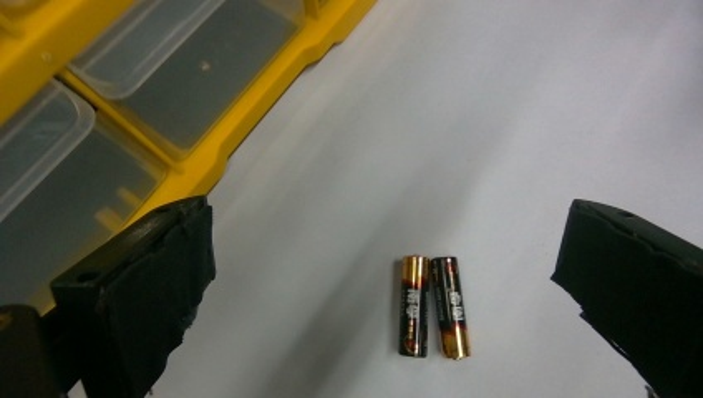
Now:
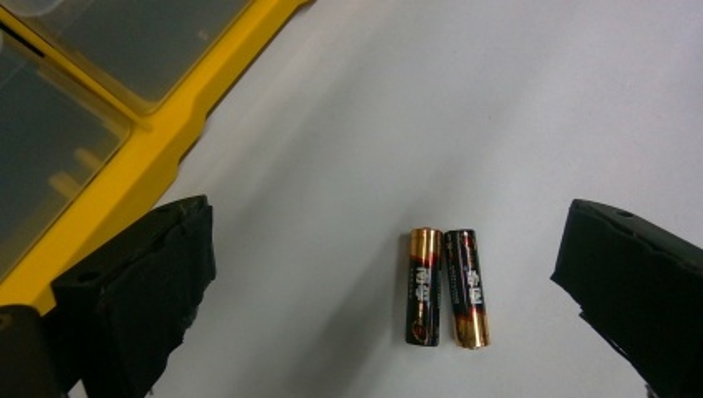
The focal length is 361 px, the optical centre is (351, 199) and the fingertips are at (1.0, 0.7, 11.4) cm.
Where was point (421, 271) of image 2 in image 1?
[412, 292]
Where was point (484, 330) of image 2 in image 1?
[466, 343]
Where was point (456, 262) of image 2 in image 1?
[441, 285]
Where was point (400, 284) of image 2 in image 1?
[394, 303]
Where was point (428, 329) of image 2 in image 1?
[418, 342]
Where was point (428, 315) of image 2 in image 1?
[418, 330]
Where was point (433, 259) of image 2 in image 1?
[421, 282]
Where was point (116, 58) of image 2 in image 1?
[161, 117]
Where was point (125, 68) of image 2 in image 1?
[166, 123]
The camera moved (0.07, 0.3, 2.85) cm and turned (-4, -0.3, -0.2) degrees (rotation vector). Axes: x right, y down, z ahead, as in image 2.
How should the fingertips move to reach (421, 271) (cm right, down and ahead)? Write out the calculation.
Same point in image 1: (412, 292)
Lens distortion: small
With the camera's turn undone = (412, 292) rotated by (4, 0.3, 0.2) degrees = (413, 266)
Disparity in x = 413 − 421 = -8 px, too small to triangulate
Depth ≈ 15.3 cm
Right of the camera = (x − centre x) × depth / focal length = (421 − 351) × 15.3 / 361 = 3.0 cm
Down from the camera = (y − centre y) × depth / focal length = (271 − 199) × 15.3 / 361 = 3.1 cm
Offset = (right, down, depth) − fingertips = (3.0, 3.1, 15.3) − (1.0, 0.7, 11.4) = (2.0, 2.4, 3.9) cm
Would closing now pinch that exact spot? no
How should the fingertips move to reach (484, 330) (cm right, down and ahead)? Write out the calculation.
Same point in image 1: (466, 343)
Lens distortion: small
With the camera's turn undone = (466, 343) rotated by (4, 0.3, 0.2) degrees = (465, 315)
Disparity in x = 465 − 484 = -19 px
Pixels from centre = 465 − 351 = 114 px
Depth = (focal length × move right − pixels from centre × move ahead) / disparity = (361 × 0.07 − 114 × 2.85) / (-19) = (25.27 − 324.9) / (-19) = -299.63 / (-19) = 15.8 cm
Right of the camera = (x − centre x) × depth / focal length = (484 − 351) × 15.8 / 361 = 5.8 cm
Down from the camera = (y − centre y) × depth / focal length = (330 − 199) × 15.8 / 361 = 5.7 cm
Offset = (right, down, depth) − fingertips = (5.8, 5.7, 15.8) − (1.0, 0.7, 11.4) = (4.8, 5.0, 4.4) cm
Would closing now pinch that exact spot? no
